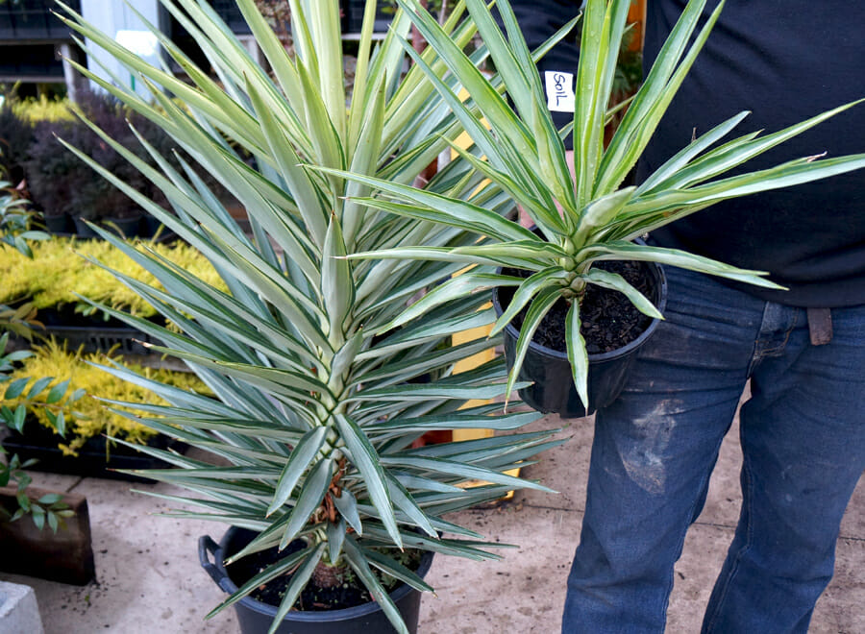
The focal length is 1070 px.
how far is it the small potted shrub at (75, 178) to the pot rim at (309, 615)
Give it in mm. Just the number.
1708

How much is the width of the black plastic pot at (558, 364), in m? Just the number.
0.19

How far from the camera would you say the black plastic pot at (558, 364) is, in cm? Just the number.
131

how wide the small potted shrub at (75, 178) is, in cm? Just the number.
32

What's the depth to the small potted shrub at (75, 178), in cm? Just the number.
288

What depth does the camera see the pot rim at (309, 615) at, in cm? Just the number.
159

